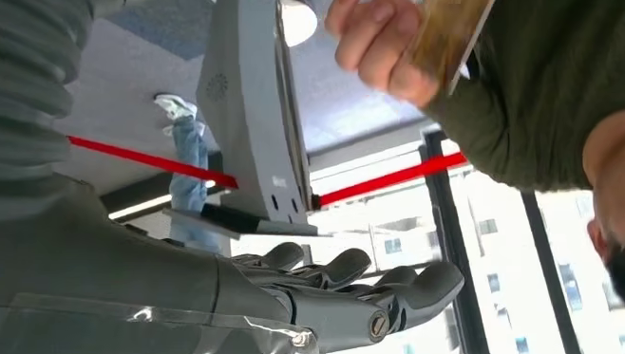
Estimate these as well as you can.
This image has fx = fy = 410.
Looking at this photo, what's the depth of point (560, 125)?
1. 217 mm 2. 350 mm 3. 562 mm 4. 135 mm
3

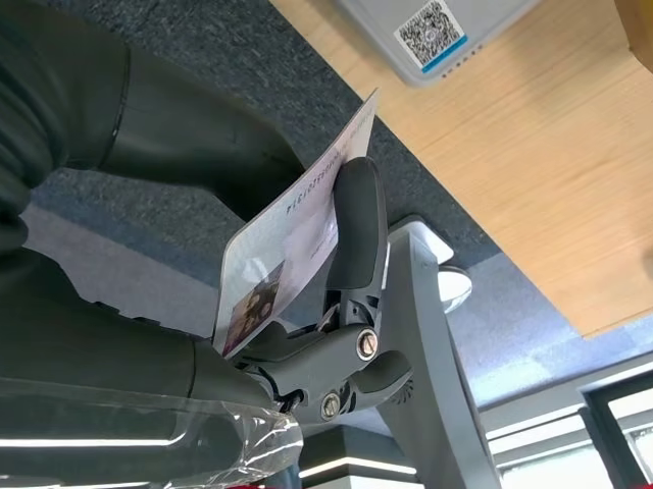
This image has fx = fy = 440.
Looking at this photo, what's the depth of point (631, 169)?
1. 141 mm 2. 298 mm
2

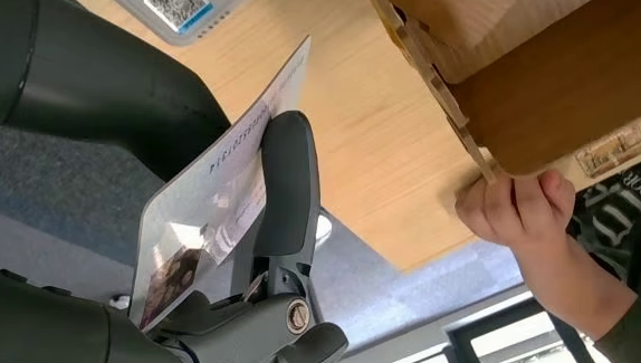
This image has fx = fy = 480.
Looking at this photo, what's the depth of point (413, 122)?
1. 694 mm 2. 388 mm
2

